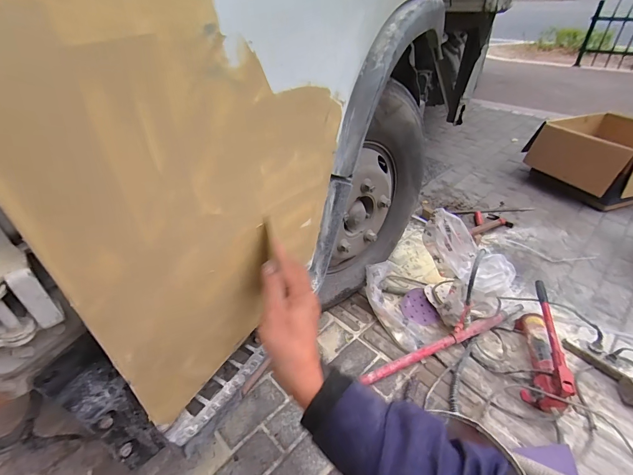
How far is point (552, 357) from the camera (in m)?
0.938
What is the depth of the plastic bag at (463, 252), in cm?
104.3
